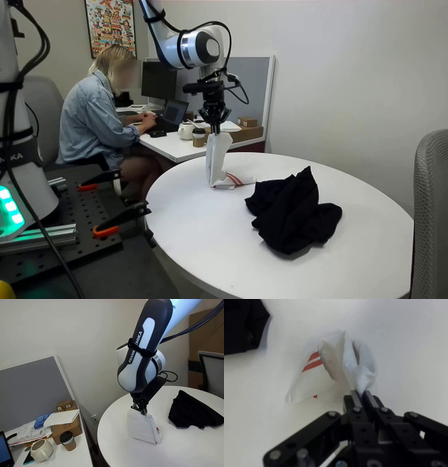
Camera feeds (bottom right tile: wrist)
Relative to the camera, the point at 226,417 sits at a depth of 43.6 centimeters.
The range from the camera to the point at 440,318 is 31.9 centimeters.
Relative to the camera, the point at 384,351 sits at a depth of 34.7 centimeters.
The estimated depth of the point at 260,390 from the camera is 39.8 centimeters.
The direct distance between the point at 445,348 and the point at 357,333 works out to 17.0 centimeters.
The scene depth at the point at 303,351 is 36.1 centimeters.
